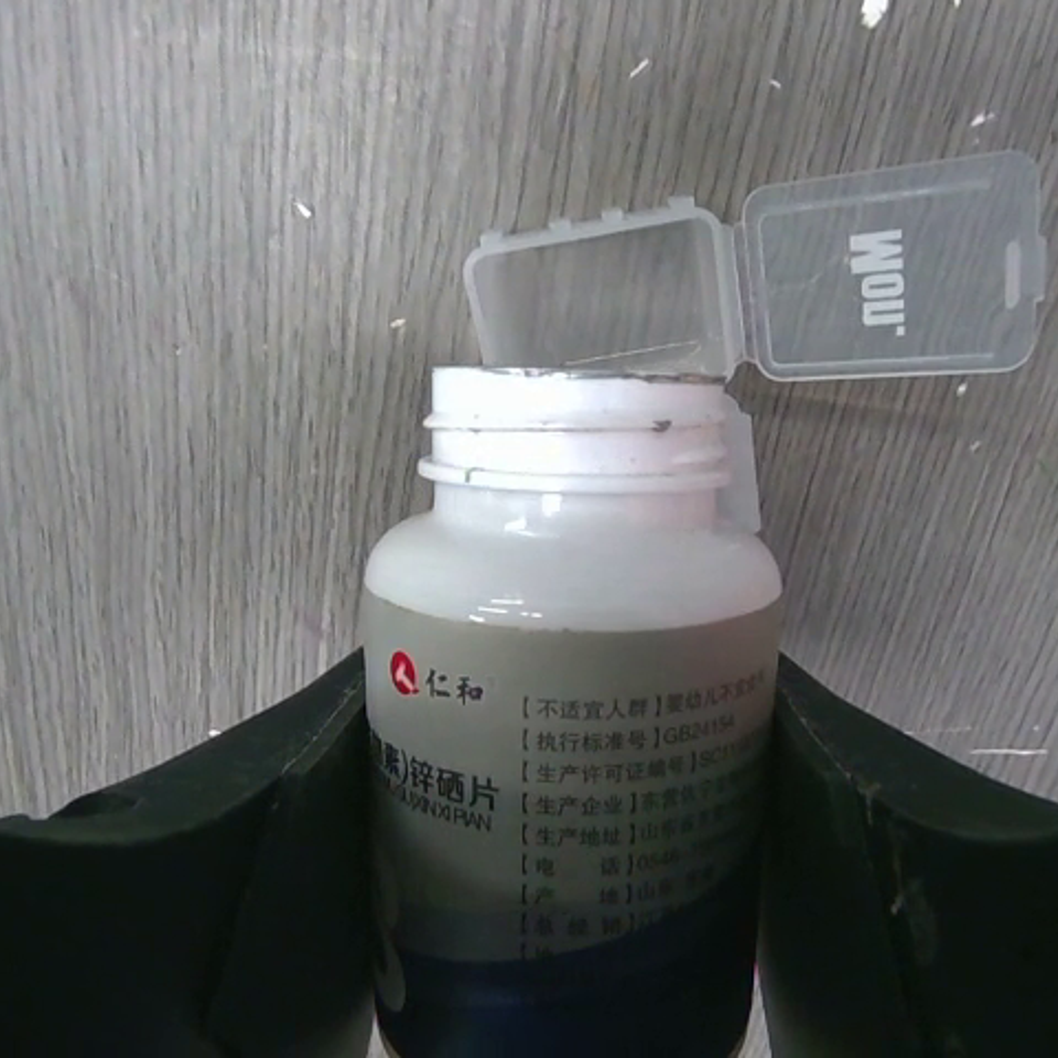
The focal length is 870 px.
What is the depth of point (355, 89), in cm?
13.6
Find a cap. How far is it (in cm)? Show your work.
Pixel: (907, 270)
Opposite edges: (474, 320), (1044, 256)
Size in the image = sqrt((1044 - 474)^2 + (320 - 256)^2) = 574 px
Actual size: about 7.8 cm
Depth = focal length * actual size / size in the image = 870 * 7.8 / 574 = 11.8 cm
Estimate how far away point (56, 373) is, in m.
0.154
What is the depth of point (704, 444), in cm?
9.3
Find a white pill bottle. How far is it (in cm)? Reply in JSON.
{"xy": [574, 627], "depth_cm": 8.4}
